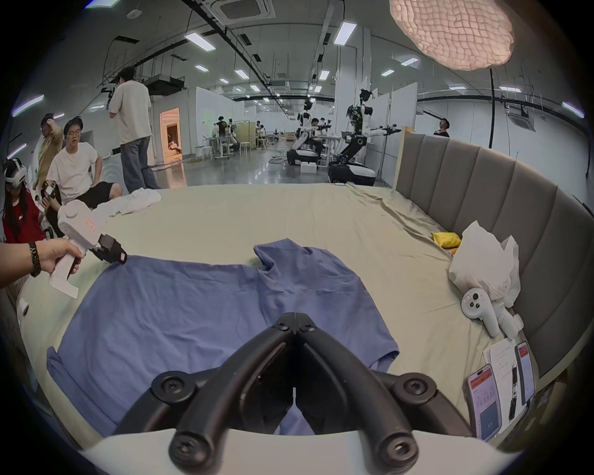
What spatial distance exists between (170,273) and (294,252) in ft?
0.90

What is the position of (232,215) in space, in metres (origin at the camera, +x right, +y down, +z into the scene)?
(-0.210, -0.072, 0.543)

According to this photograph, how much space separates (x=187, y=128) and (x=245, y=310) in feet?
24.58

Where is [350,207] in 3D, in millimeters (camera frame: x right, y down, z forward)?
(199, -111, 623)

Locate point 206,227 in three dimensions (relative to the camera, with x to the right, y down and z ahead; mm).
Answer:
(-269, -31, 477)

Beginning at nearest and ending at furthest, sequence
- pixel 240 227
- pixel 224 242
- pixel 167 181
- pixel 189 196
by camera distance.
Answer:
1. pixel 224 242
2. pixel 240 227
3. pixel 189 196
4. pixel 167 181

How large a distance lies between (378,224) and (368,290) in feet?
0.95

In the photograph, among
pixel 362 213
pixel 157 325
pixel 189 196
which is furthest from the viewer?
pixel 189 196

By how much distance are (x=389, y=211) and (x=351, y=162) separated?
2165 mm

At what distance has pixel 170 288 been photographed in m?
0.28

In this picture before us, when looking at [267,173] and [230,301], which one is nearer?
[230,301]

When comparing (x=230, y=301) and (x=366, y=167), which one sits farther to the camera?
(x=366, y=167)

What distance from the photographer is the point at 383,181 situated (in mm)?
2922

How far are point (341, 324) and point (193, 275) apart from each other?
295mm

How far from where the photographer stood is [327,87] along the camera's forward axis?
488.6 centimetres

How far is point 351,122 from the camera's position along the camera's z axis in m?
2.11

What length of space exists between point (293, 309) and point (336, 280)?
10.2 cm

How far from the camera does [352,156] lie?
7.463ft

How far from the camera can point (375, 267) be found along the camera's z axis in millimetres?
363

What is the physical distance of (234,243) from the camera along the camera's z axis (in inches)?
16.45

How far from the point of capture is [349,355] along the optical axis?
0.06 m

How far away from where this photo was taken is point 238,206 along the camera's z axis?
0.61m

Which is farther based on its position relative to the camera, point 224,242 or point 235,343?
point 224,242
